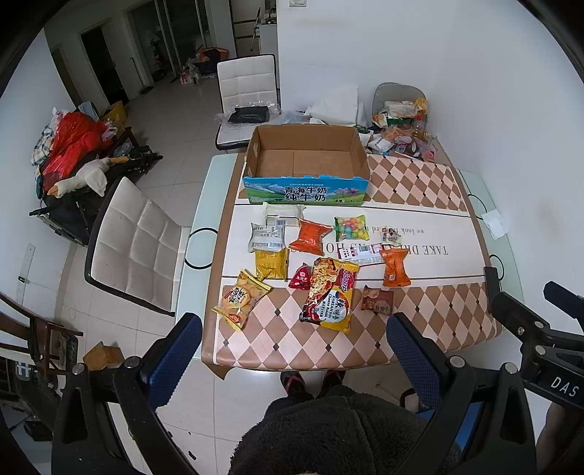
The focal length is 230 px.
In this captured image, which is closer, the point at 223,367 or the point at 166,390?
the point at 166,390

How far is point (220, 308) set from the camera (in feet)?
1.654

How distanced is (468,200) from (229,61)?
5.145 feet

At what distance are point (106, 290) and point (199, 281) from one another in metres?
0.323

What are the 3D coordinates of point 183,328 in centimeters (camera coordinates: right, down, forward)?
(-5.2, 3.8, 9.1)

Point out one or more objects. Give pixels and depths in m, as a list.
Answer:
- open cardboard milk carton box [305,162]: 0.709 m
- table [419,175]: 0.706 m

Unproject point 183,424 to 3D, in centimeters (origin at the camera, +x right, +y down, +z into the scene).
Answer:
(-64.6, 103.8, 89.1)

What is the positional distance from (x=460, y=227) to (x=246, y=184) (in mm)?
699

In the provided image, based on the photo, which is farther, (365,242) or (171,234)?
(171,234)

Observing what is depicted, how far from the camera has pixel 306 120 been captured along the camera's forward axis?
3.773ft

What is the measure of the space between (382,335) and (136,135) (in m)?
3.194

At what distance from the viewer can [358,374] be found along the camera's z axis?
3.433 ft

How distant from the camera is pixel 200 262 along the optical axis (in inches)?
22.67

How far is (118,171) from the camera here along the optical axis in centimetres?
137.6

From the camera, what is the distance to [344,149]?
724 mm

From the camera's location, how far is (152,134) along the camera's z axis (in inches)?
80.32

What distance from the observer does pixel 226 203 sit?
650mm

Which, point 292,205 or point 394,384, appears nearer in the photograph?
point 292,205
